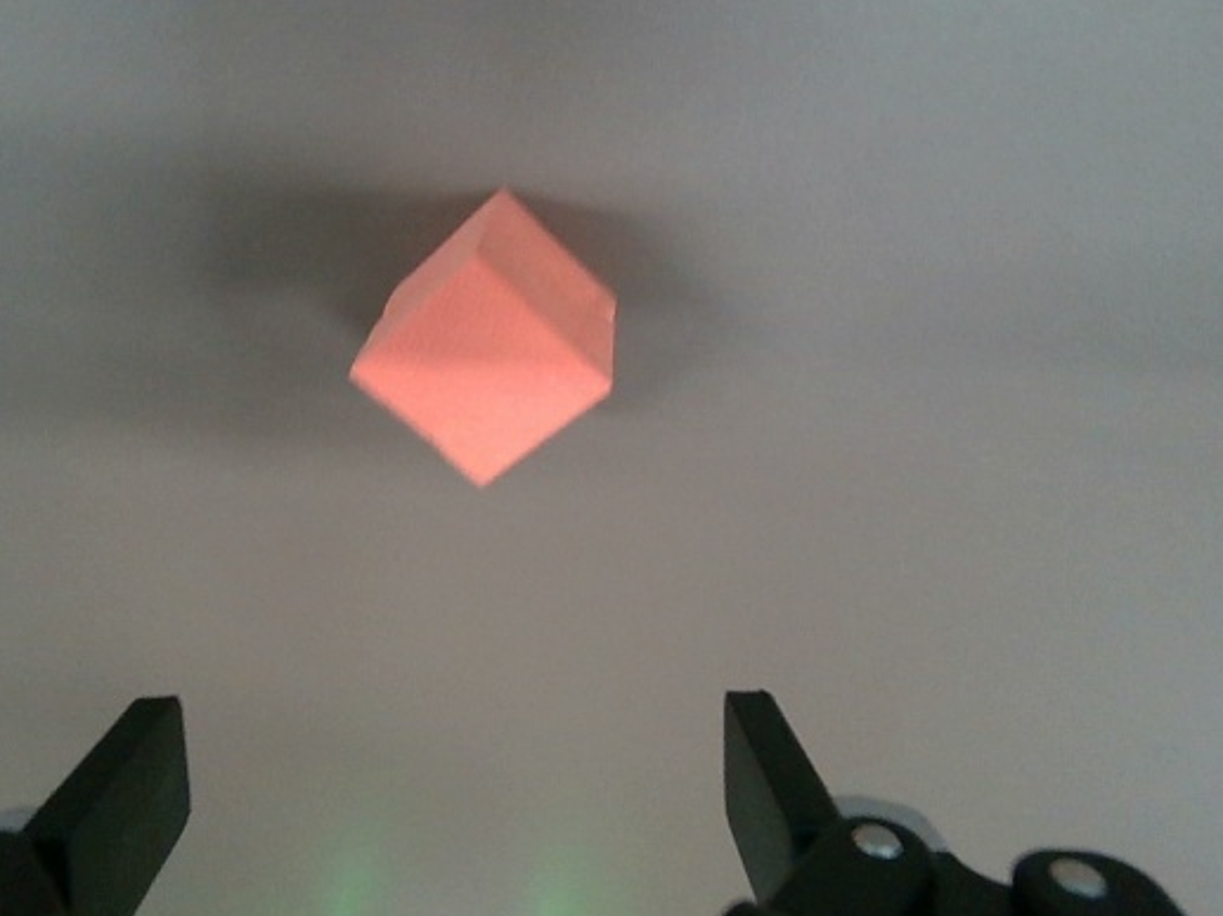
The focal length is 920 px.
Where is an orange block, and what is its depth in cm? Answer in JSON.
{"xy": [486, 337], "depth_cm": 27.9}
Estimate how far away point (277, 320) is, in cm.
35.7
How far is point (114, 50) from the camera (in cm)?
30.9
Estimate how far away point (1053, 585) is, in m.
0.381
